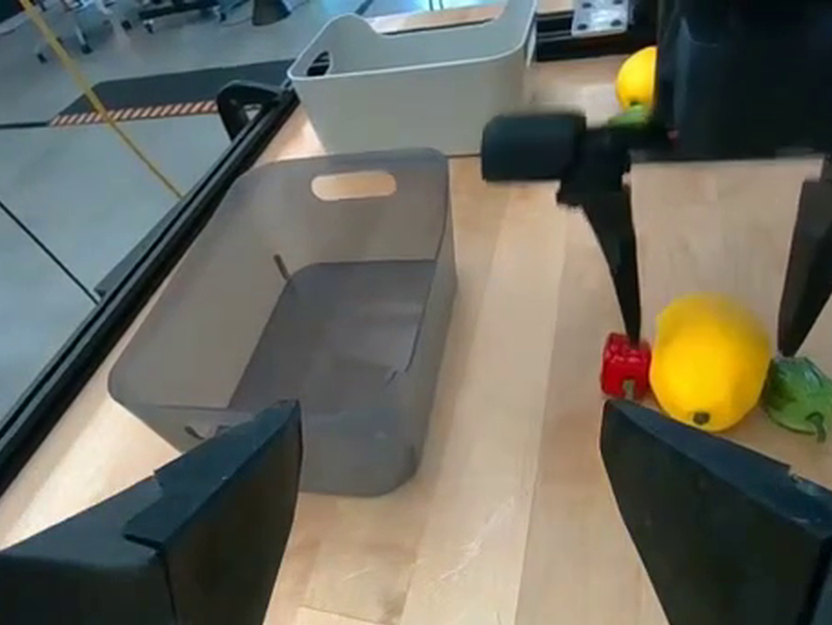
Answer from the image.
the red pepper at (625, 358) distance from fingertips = 20 centimetres
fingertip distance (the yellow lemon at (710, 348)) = 19 centimetres
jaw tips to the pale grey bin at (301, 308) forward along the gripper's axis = 29 centimetres
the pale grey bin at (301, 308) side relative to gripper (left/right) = Left
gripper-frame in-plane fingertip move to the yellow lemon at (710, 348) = Right 12 centimetres, then down 4 centimetres
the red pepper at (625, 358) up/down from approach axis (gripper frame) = Down 5 centimetres
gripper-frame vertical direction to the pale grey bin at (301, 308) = Down
